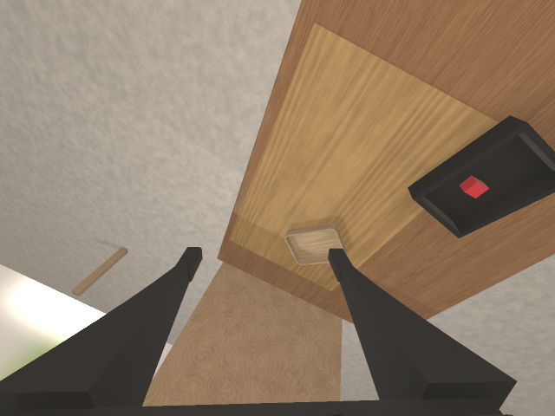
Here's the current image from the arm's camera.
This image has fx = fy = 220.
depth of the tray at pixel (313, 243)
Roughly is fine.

514 mm

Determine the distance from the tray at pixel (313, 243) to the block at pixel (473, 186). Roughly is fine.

301 mm

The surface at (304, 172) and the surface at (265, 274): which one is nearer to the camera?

the surface at (304, 172)

